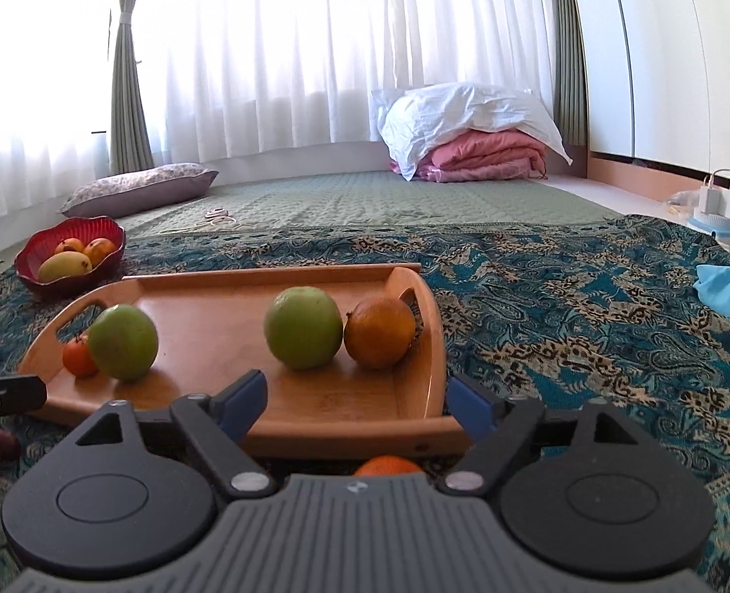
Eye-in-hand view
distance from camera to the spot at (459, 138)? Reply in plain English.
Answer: Seen from the camera, the spot at (459, 138) lies at a depth of 1.26 m.
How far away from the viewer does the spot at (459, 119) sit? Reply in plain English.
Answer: In camera coordinates, the spot at (459, 119) has a depth of 1.24 m.
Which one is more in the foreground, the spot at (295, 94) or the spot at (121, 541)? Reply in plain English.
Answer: Weighing the spot at (295, 94) against the spot at (121, 541) for camera distance, the nearer is the spot at (121, 541).
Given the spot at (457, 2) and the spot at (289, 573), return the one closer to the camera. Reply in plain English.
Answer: The nearer to the camera, of the spot at (457, 2) and the spot at (289, 573), is the spot at (289, 573).
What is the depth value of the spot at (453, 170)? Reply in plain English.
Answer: The distance from the camera to the spot at (453, 170) is 1.25 m.
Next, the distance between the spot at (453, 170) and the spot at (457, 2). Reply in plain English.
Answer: The distance of the spot at (453, 170) from the spot at (457, 2) is about 0.95 m.
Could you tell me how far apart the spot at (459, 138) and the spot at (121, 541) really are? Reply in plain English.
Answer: The straight-line distance between the spot at (459, 138) and the spot at (121, 541) is 1.43 m.
